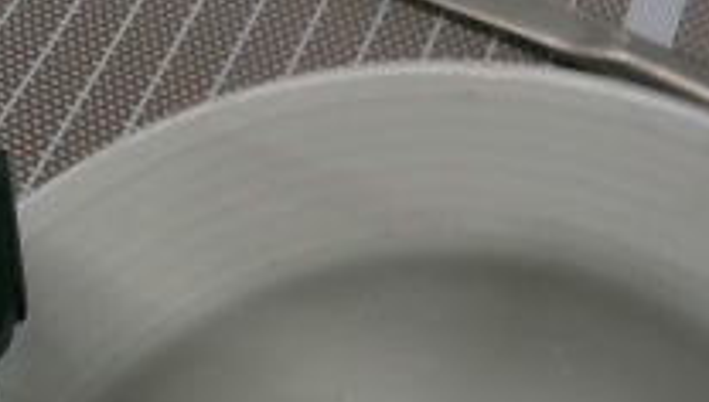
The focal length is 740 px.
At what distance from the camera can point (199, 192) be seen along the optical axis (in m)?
0.12

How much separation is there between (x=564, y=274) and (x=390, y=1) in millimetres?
75

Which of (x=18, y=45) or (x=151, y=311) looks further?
(x=18, y=45)

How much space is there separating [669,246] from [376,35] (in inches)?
2.99

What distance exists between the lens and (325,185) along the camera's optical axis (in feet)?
0.39

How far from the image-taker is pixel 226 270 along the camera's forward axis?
0.389 ft

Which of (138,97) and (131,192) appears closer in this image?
(131,192)

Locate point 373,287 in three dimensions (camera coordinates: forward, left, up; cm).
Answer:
(12.6, -0.3, -1.4)

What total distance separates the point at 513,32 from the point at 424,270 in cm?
6.9

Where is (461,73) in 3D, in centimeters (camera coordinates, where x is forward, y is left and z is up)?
(12.1, -1.7, 2.1)

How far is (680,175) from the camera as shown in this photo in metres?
0.12

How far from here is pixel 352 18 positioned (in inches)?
6.48

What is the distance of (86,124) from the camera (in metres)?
0.15

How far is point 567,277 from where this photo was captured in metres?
0.12

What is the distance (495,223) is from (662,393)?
0.04m

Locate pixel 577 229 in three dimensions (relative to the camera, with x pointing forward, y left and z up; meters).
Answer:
(0.123, -0.036, -0.004)

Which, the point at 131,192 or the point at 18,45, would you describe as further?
the point at 18,45

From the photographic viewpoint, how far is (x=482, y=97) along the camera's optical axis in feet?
0.40

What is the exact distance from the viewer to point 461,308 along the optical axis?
0.13m

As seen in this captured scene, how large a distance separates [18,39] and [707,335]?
0.15 meters
